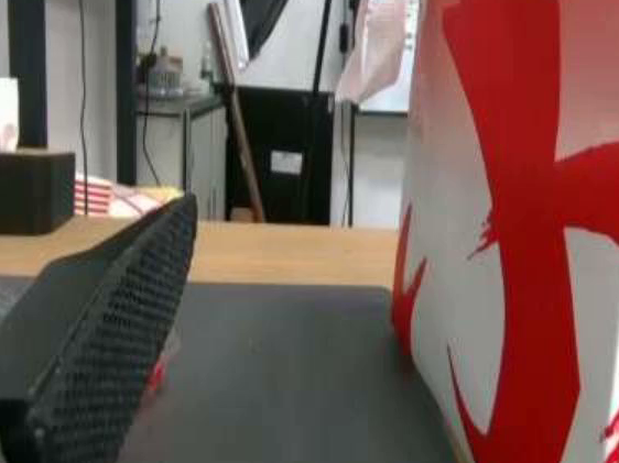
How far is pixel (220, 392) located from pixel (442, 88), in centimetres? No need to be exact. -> roughly 22 cm
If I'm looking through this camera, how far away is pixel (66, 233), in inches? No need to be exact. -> roughly 29 in
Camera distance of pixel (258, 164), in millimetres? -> roughly 2763 mm
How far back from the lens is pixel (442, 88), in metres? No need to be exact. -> roughly 0.32 m
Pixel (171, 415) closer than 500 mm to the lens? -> yes
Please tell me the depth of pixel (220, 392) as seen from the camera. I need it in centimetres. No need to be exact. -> roughly 39 cm
